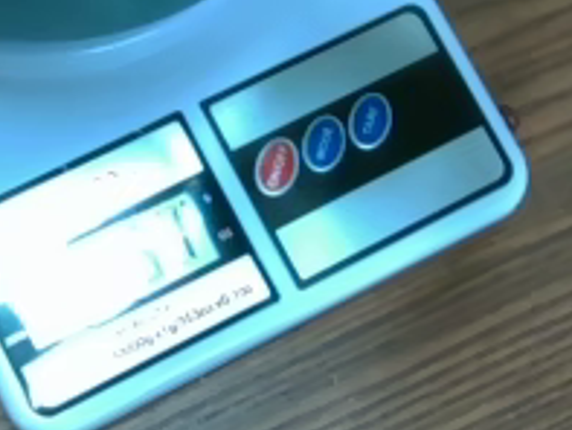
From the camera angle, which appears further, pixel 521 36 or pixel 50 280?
pixel 521 36

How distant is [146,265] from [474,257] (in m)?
0.093

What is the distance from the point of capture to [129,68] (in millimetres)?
249

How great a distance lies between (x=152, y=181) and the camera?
0.796ft

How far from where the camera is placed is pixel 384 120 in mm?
258

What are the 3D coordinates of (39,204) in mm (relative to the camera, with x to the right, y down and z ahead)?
(-63, -3, 236)

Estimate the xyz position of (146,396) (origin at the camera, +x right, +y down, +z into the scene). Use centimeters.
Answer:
(-3.5, 4.5, 23.0)

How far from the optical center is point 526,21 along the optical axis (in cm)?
29.8

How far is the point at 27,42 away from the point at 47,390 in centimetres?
8.4

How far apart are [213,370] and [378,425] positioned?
4.6 centimetres

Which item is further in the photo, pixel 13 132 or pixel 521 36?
pixel 521 36

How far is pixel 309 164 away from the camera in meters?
0.251

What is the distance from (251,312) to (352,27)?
3.27 inches

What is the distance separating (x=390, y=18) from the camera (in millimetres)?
266

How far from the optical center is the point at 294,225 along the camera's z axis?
0.811 feet

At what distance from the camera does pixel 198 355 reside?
0.234m

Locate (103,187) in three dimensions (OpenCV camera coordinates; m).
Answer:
(-0.047, -0.007, 0.240)

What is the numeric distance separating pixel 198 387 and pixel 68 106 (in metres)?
0.082

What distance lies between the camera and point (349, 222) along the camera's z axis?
9.85 inches

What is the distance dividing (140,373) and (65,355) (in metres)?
0.019
